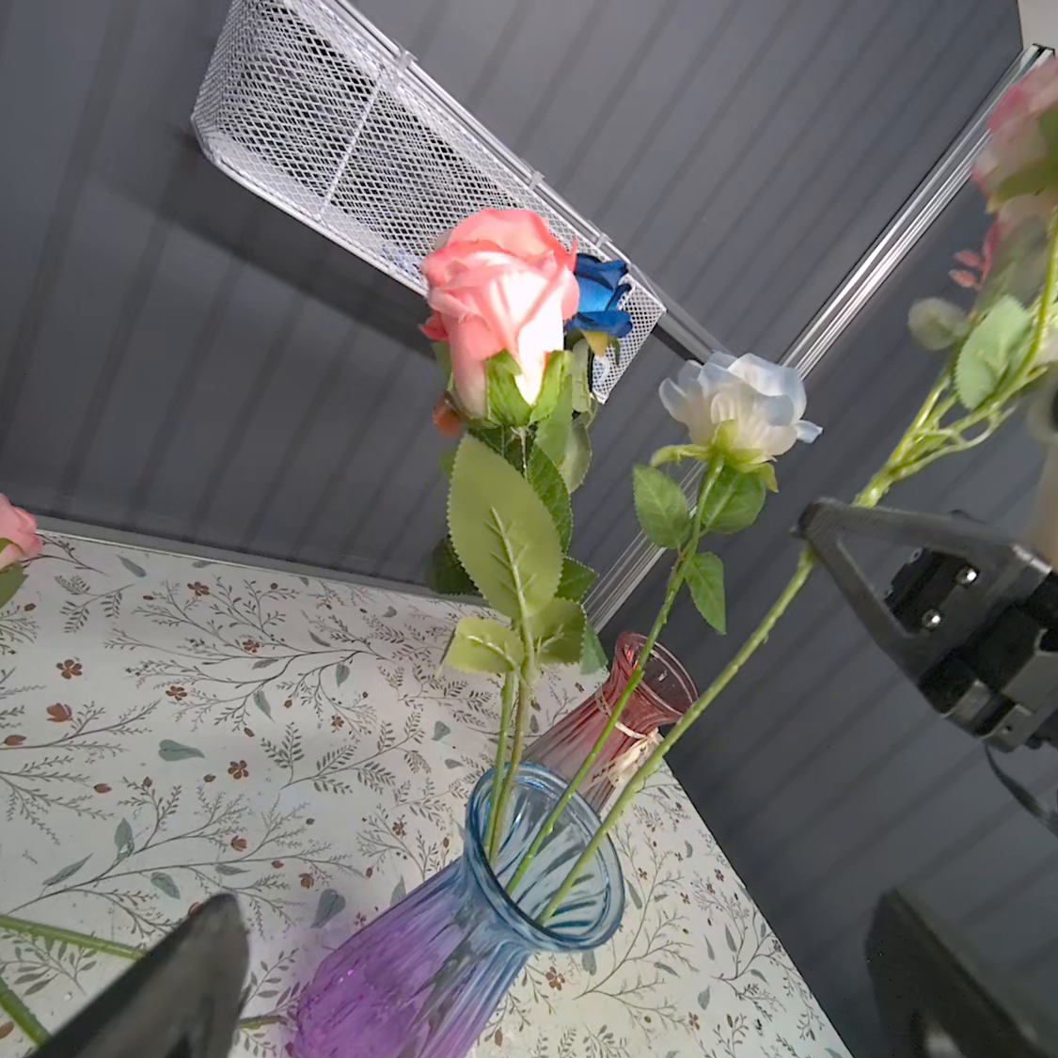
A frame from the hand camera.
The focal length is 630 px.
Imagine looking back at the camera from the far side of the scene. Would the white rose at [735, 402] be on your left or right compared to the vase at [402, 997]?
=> Left.
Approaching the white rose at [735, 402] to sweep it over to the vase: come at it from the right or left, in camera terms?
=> Right.
